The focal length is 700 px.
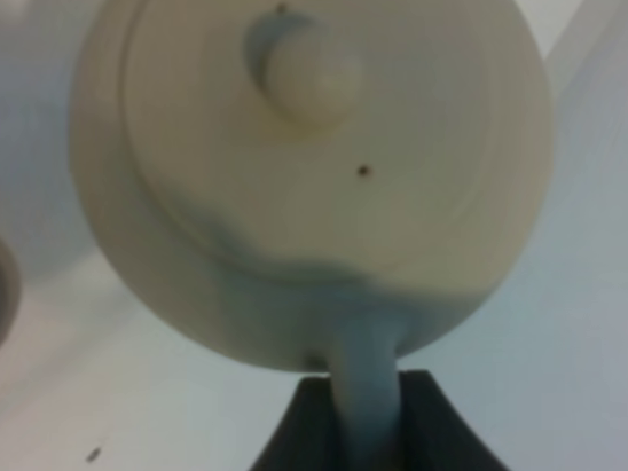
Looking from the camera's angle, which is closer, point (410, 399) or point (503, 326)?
point (410, 399)

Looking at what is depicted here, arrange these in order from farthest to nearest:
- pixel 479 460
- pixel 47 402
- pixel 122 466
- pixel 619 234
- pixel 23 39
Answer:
pixel 619 234 → pixel 122 466 → pixel 47 402 → pixel 23 39 → pixel 479 460

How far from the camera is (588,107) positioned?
1.438 ft

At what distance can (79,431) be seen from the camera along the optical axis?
11.54 inches

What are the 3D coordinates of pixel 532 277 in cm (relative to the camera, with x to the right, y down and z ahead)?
(14.3, 2.8, 45.4)

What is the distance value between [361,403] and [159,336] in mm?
213

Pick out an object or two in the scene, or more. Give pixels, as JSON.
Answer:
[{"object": "brown teapot", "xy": [312, 159]}]

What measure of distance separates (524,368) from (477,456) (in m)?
0.395

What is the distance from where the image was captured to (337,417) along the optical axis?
102 mm

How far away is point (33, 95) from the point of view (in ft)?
0.647

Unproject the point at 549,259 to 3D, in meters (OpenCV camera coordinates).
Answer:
(0.153, 0.016, 0.450)

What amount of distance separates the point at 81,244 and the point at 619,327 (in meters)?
0.344

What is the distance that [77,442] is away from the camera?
0.971 feet

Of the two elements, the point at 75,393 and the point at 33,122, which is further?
the point at 75,393

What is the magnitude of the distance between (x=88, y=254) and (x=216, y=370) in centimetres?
12.7

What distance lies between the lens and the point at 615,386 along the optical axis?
17.50 inches

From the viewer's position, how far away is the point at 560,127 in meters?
0.445

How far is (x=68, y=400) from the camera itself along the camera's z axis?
27.7 centimetres
